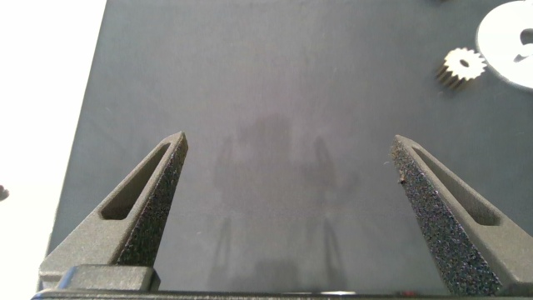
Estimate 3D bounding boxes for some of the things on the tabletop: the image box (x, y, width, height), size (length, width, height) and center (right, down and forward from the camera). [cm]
1. small metal gear: [437, 48, 49, 40]; [4.7, 4.0, 2.3]; [23.0, -9.5, 32.2] cm

